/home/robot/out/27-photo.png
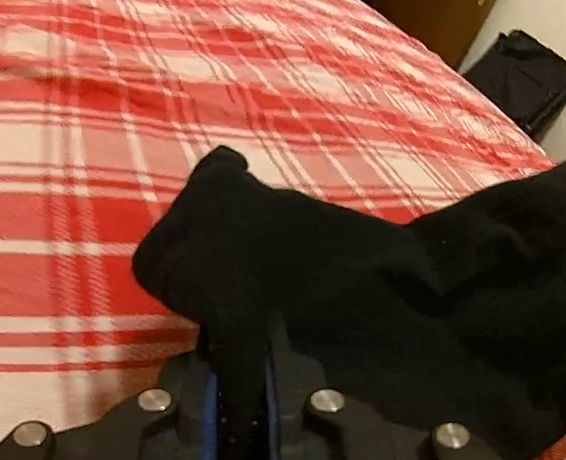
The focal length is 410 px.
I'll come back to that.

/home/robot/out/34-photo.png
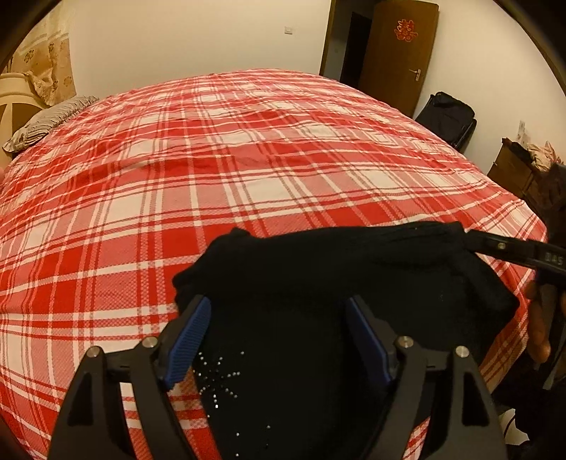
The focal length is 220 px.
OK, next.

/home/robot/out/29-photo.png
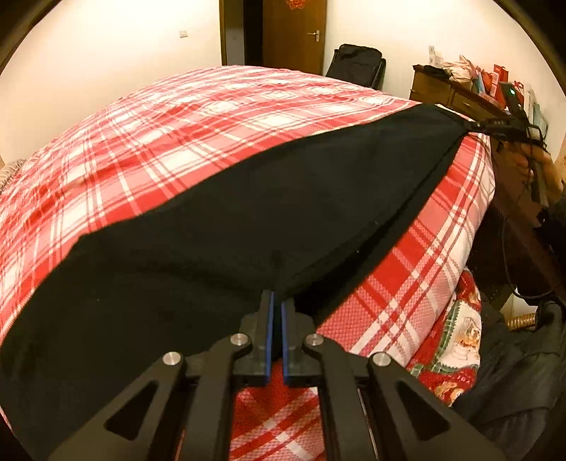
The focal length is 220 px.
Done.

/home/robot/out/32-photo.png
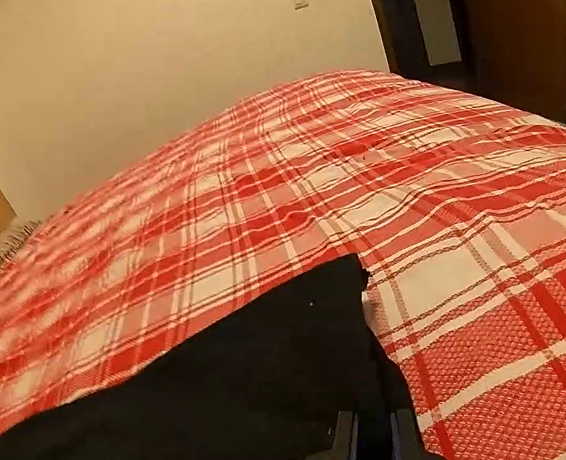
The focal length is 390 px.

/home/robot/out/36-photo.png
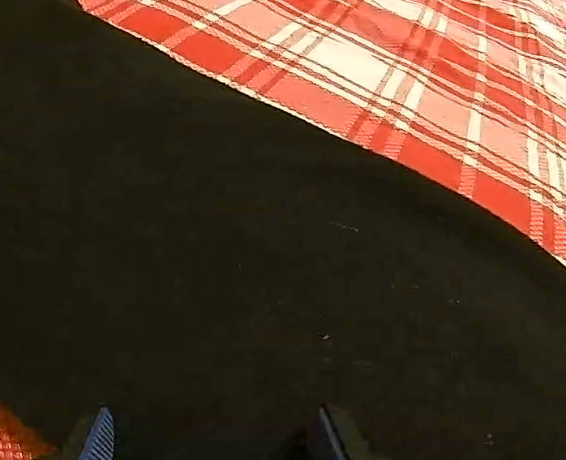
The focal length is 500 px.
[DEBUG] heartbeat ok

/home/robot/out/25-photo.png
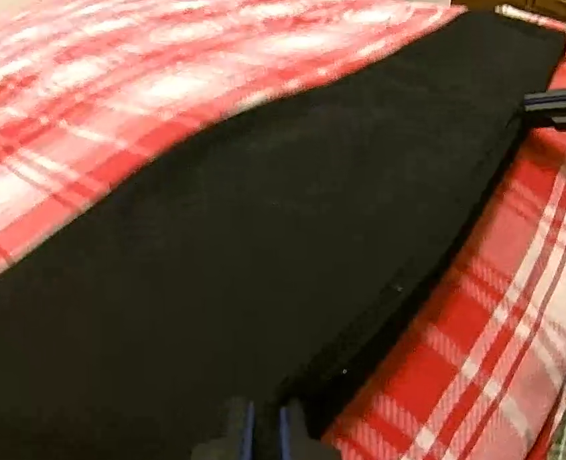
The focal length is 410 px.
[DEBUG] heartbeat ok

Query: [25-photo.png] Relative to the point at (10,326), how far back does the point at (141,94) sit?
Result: 196 millimeters
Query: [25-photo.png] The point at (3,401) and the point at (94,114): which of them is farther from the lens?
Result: the point at (94,114)
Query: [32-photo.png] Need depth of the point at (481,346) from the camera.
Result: 130 millimeters
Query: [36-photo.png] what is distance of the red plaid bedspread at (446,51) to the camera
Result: 349 millimeters
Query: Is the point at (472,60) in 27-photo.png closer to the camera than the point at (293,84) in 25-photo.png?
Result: no
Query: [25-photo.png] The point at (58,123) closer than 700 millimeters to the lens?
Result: yes
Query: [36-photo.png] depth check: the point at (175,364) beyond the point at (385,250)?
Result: no
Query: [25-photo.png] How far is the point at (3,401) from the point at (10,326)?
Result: 32 millimeters
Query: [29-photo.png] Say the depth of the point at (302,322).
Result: 88 millimeters
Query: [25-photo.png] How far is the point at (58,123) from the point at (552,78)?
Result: 426 millimeters
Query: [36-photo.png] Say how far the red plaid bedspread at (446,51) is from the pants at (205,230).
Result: 279 millimeters
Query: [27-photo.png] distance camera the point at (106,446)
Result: 61 millimeters
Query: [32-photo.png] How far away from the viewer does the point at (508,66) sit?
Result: 2215 millimeters
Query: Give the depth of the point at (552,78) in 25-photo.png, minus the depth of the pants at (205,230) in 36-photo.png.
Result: 130 millimeters
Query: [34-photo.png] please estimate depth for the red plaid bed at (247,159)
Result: 284 millimeters
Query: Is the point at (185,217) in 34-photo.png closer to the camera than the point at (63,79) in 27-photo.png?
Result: yes
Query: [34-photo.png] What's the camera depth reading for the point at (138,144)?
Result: 293 millimeters
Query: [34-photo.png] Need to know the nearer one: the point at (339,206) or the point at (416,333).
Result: the point at (416,333)
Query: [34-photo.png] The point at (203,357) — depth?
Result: 98 millimeters
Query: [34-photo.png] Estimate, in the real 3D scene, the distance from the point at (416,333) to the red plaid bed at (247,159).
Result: 278 millimeters
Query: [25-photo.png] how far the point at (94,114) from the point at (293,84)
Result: 163 millimeters
